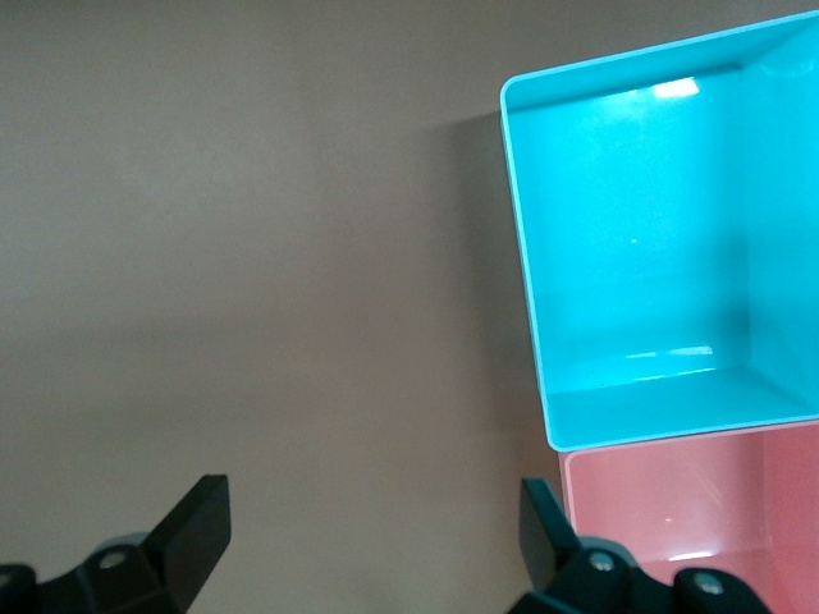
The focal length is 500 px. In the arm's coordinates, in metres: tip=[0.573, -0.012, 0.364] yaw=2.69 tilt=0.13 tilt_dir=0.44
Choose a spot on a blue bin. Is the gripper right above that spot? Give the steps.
Blue bin: at (663, 163)
Going straight down, the gripper lands at: (428, 289)
Gap right in the image ≈ 0.228 m
Gap up in the image ≈ 0.125 m
Image right, in the arm's axes = (cos(yaw), sin(yaw)) = (cos(2.69), sin(2.69)) = (-0.900, 0.436)
Image up, in the arm's axes = (-sin(yaw), cos(yaw)) = (-0.436, -0.900)
Move = gap right * image right + gap up * image up = 0.228 * (-0.900, 0.436) + 0.125 * (-0.436, -0.900) = (-0.260, -0.013) m
Goal = tip + move = (0.573, -0.012) + (-0.260, -0.013) = (0.313, -0.025) m
Distance to move = sqrt((-0.260)^2 + (-0.013)^2) = 0.260 m
Lined up (within 0.02 m)? 0.260 >= 0.02, so no
